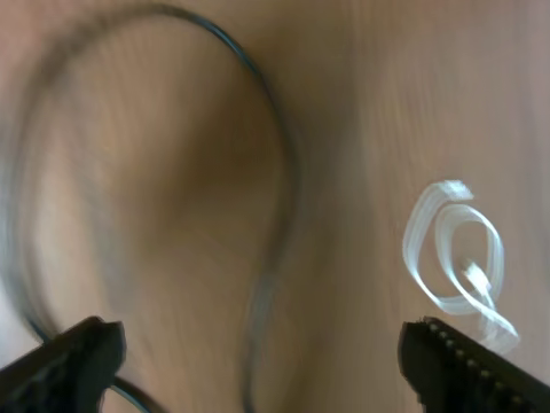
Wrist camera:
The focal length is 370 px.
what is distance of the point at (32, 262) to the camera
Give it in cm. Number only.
17.8
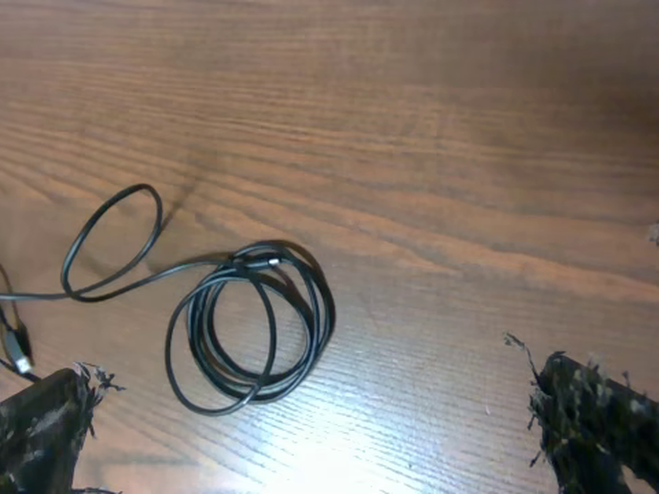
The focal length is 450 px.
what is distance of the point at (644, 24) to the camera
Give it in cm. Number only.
28.1
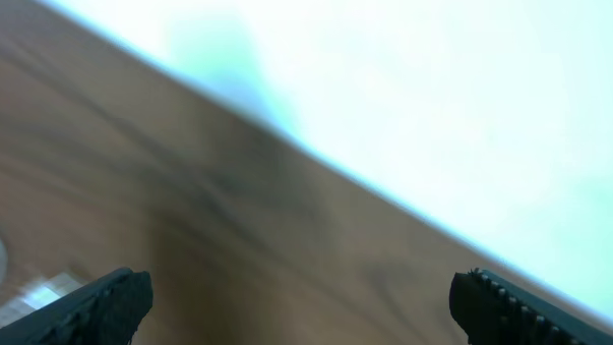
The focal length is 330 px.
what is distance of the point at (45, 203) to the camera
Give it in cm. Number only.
24.5
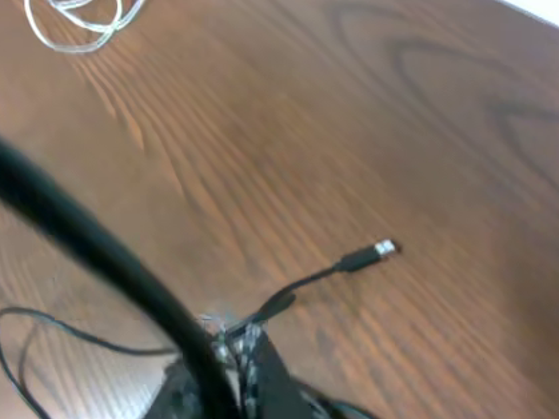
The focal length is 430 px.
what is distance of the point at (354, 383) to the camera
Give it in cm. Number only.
30.5
